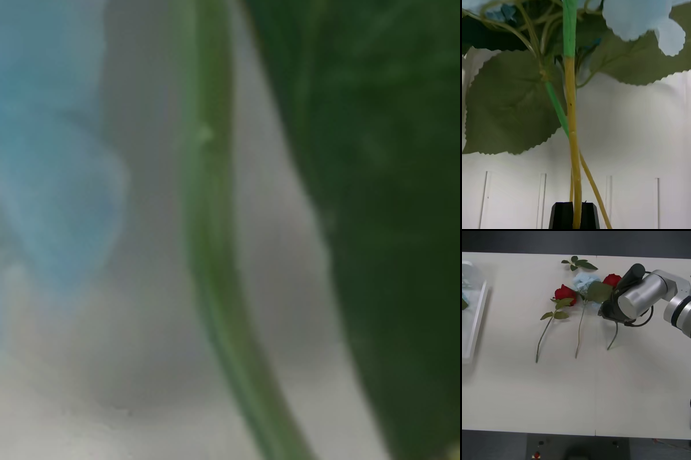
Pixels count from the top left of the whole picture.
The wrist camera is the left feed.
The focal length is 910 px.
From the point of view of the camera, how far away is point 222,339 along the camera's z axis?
5.04 inches

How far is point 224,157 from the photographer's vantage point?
123mm

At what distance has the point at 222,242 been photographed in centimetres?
12.5

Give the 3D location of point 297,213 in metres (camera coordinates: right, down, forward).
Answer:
(0.009, -0.002, 0.122)

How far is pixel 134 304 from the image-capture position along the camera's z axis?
0.430 ft

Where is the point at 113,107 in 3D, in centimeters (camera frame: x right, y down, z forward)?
(-1.6, -1.7, 12.7)

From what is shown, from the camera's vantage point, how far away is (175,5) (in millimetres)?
121

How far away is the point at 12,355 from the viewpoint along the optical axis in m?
0.138

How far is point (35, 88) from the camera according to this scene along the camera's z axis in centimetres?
9.8

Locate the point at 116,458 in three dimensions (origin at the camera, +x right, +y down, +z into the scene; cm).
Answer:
(-1.6, 3.4, 13.6)

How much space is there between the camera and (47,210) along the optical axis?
0.107 meters

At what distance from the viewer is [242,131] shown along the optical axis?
0.122m
